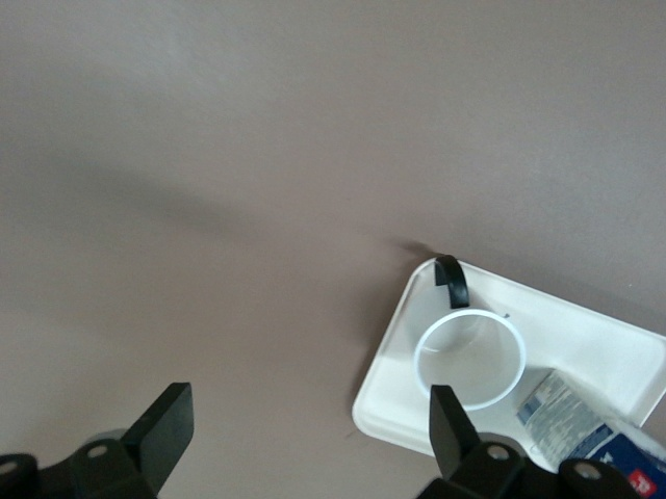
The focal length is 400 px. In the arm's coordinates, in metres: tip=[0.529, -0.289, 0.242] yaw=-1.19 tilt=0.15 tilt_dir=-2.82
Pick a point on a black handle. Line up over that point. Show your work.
Black handle: at (450, 274)
Going straight down, the gripper lands at: (328, 256)
Offset right in the image: about 0.103 m
Offset up in the image: about 0.001 m
Image right, in the arm's axes = (cos(yaw), sin(yaw)) = (cos(-1.19), sin(-1.19)) = (0.372, -0.928)
Image up, in the arm's axes = (-sin(yaw), cos(yaw)) = (0.928, 0.372)
Move = offset right * image right + offset up * image up = 0.103 * (0.372, -0.928) + 0.001 * (0.928, 0.372) = (0.039, -0.095) m
New position = tip + move = (0.529, -0.289) + (0.039, -0.095) = (0.568, -0.384) m
Distance to move = sqrt(0.039^2 + (-0.095)^2) = 0.103 m
Lined up before moving (within 0.02 m)? 0.103 >= 0.02, so no
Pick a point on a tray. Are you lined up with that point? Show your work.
Tray: at (616, 358)
Going straight down, the gripper lands at: (328, 256)
Offset right in the image: about 0.304 m
Offset up in the image: about -0.115 m
Image right, in the arm's axes = (cos(yaw), sin(yaw)) = (cos(-1.19), sin(-1.19)) = (0.372, -0.928)
Image up, in the arm's axes = (-sin(yaw), cos(yaw)) = (0.928, 0.372)
Move = offset right * image right + offset up * image up = 0.304 * (0.372, -0.928) + (-0.115) * (0.928, 0.372) = (0.006, -0.325) m
New position = tip + move = (0.529, -0.289) + (0.006, -0.325) = (0.535, -0.614) m
Distance to move = sqrt(0.006^2 + (-0.325)^2) = 0.325 m
Lined up (within 0.02 m)? 0.325 >= 0.02, so no
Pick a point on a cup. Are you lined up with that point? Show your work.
Cup: at (470, 350)
Going straight down, the gripper lands at: (328, 256)
Offset right in the image: about 0.144 m
Offset up in the image: about -0.096 m
Image right, in the arm's axes = (cos(yaw), sin(yaw)) = (cos(-1.19), sin(-1.19)) = (0.372, -0.928)
Image up, in the arm's axes = (-sin(yaw), cos(yaw)) = (0.928, 0.372)
Move = offset right * image right + offset up * image up = 0.144 * (0.372, -0.928) + (-0.096) * (0.928, 0.372) = (-0.036, -0.169) m
New position = tip + move = (0.529, -0.289) + (-0.036, -0.169) = (0.493, -0.458) m
Distance to move = sqrt((-0.036)^2 + (-0.169)^2) = 0.173 m
Lined up (within 0.02 m)? 0.173 >= 0.02, so no
